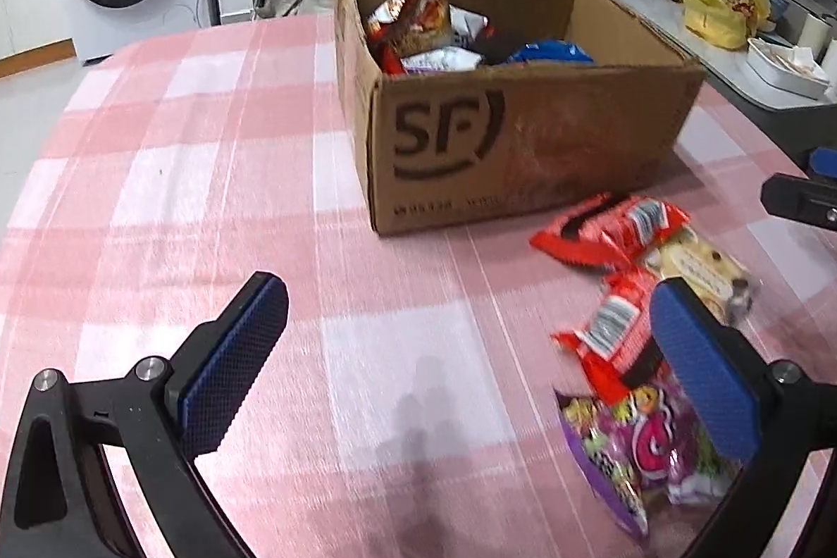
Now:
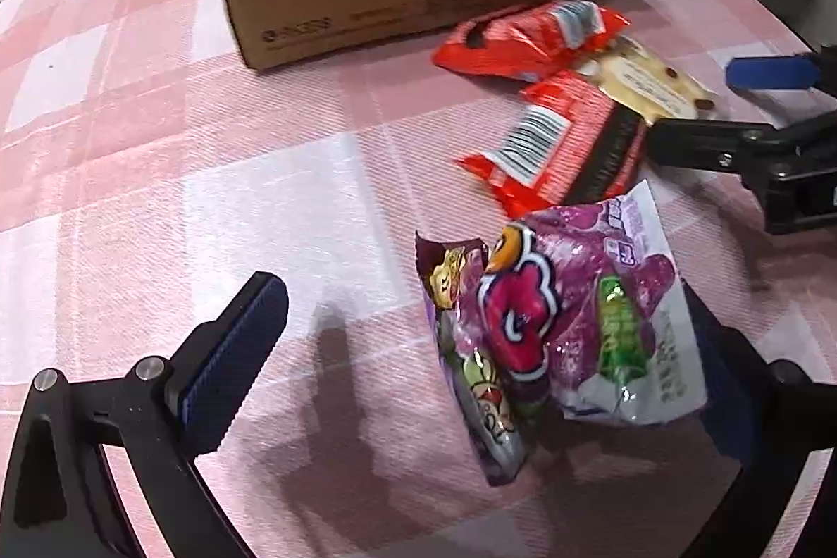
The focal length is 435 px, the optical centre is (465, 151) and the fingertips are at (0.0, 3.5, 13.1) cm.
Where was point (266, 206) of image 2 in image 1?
[397, 355]
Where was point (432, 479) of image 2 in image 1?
out of view
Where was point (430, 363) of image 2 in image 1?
[526, 480]
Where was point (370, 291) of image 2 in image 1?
[481, 427]
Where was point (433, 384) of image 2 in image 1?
[527, 494]
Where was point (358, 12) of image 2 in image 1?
[474, 198]
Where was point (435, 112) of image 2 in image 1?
[534, 291]
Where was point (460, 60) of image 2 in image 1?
[555, 248]
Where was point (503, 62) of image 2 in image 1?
[591, 256]
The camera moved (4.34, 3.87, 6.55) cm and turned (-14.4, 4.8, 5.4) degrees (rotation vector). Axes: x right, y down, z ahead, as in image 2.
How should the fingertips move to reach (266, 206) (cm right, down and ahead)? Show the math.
In image 1: (397, 355)
Lens distortion: too large to triangulate
Depth by eye: about 19.7 cm
Right of the camera: about -9.8 cm
Down from the camera: about 2.7 cm
From the fingertips = (right, down, depth) - fingertips = (-9.8, 2.7, 19.7) - (0.0, 3.5, 13.1) = (-9.8, -0.8, 6.6) cm
Between the fingers? no
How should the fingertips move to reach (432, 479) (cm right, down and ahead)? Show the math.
In image 1: out of view, so can't triangulate
Depth by eye: about 13.4 cm
Right of the camera: about -1.3 cm
Down from the camera: about 12.8 cm
From the fingertips = (right, down, depth) - fingertips = (-1.3, 12.8, 13.4) - (0.0, 3.5, 13.1) = (-1.3, 9.3, 0.3) cm
Between the fingers? no
